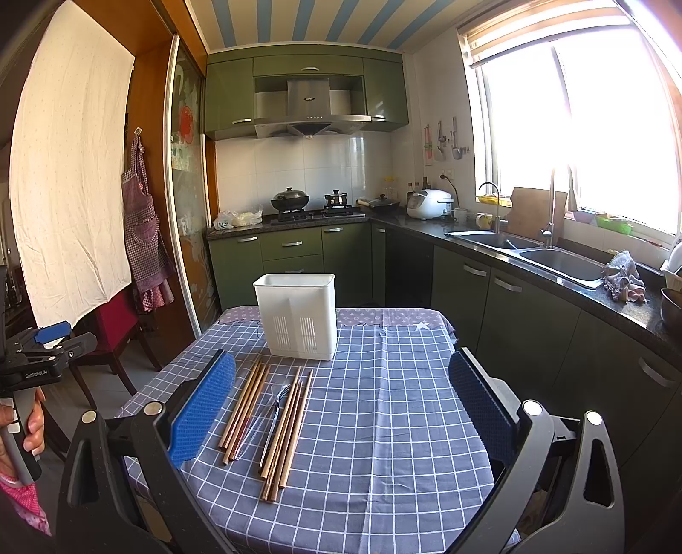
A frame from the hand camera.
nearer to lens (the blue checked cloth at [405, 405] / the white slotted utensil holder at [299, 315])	the blue checked cloth
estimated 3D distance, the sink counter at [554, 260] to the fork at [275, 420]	1190 mm
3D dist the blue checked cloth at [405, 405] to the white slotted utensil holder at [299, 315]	239 mm
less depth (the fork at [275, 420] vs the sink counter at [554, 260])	the fork
